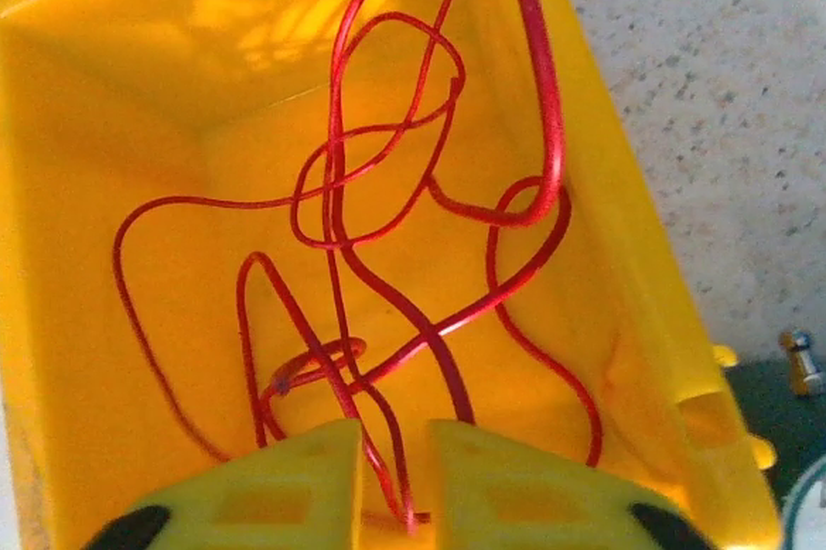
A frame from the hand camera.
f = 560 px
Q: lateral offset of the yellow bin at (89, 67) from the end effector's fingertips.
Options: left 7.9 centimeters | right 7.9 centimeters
left 7.9 centimeters
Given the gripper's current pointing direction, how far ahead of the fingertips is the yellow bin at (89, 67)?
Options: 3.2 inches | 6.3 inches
3.2 inches
